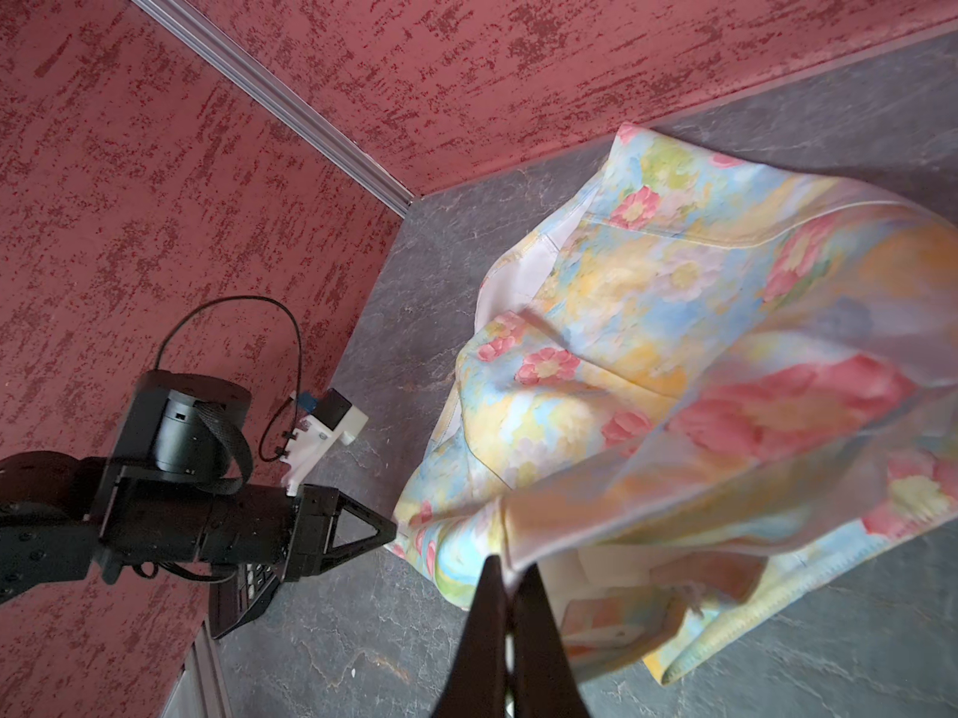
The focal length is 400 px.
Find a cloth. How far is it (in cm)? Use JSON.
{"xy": [659, 345], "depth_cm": 28.6}
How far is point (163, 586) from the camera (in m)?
0.599
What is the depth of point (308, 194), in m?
0.683
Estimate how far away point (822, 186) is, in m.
0.250
